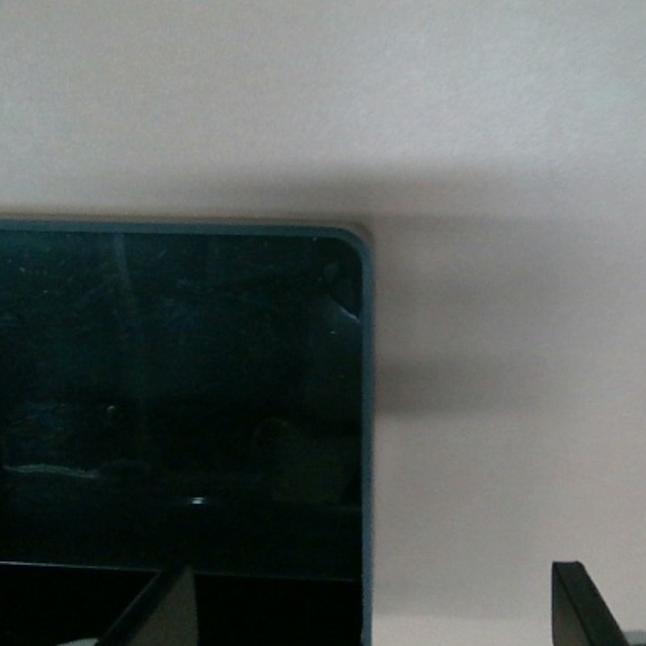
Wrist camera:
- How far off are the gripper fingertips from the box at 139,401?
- 24.3 cm
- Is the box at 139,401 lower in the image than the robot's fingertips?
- no
